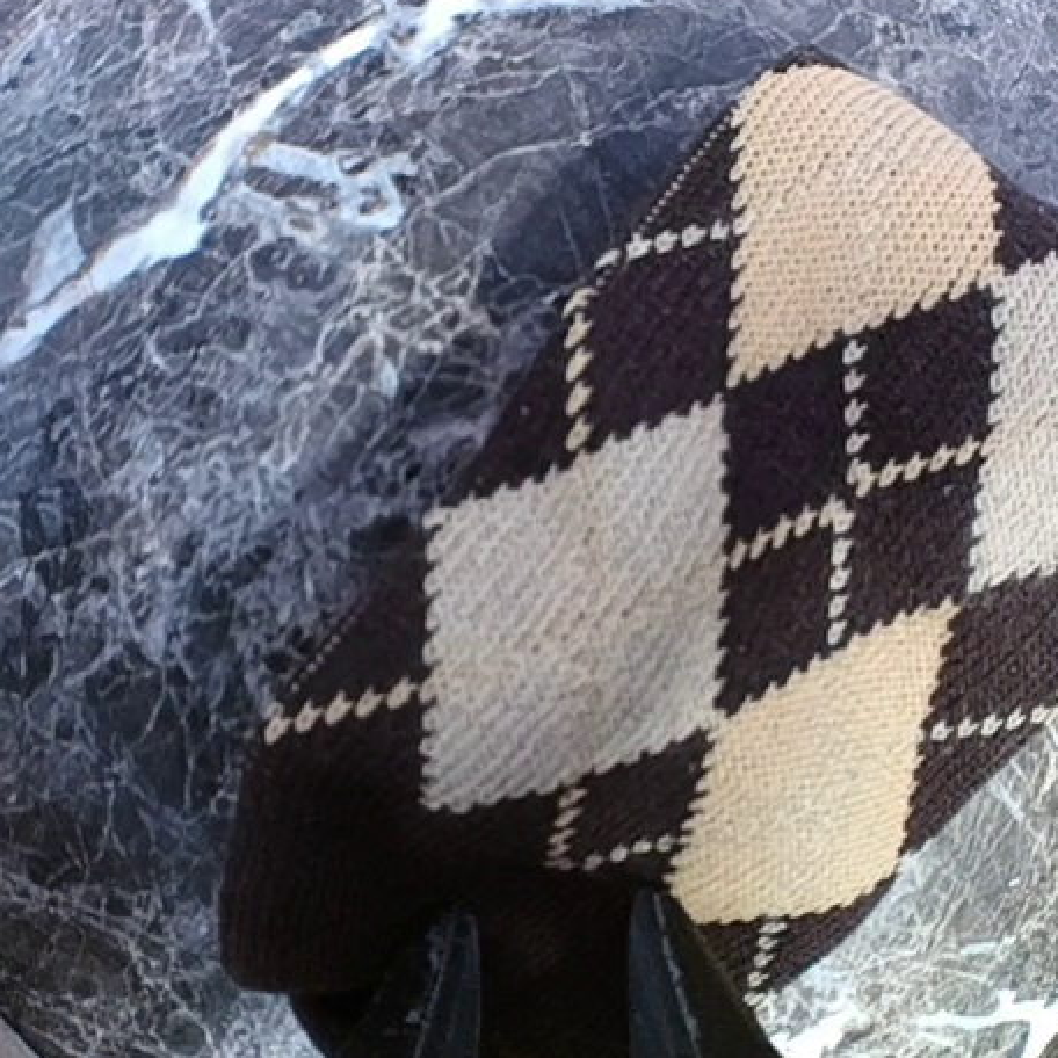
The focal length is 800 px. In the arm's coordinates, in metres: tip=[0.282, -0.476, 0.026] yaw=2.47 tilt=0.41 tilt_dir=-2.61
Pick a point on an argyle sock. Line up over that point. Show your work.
Argyle sock: at (866, 439)
Where the gripper would land: (552, 926)
Gap right in the image ≈ 0.033 m
Gap up in the image ≈ 0.060 m
Image right, in the arm's axes = (cos(yaw), sin(yaw)) = (cos(2.47), sin(2.47)) = (-0.783, 0.622)
Image up, in the arm's axes = (-sin(yaw), cos(yaw)) = (-0.622, -0.783)
Move = gap right * image right + gap up * image up = 0.033 * (-0.783, 0.622) + 0.060 * (-0.622, -0.783) = (-0.063, -0.026) m
New position = tip + move = (0.282, -0.476) + (-0.063, -0.026) = (0.219, -0.502) m
Distance to move = sqrt((-0.063)^2 + (-0.026)^2) = 0.068 m
Lined up before moving (within 0.02 m)? 0.068 >= 0.02, so no
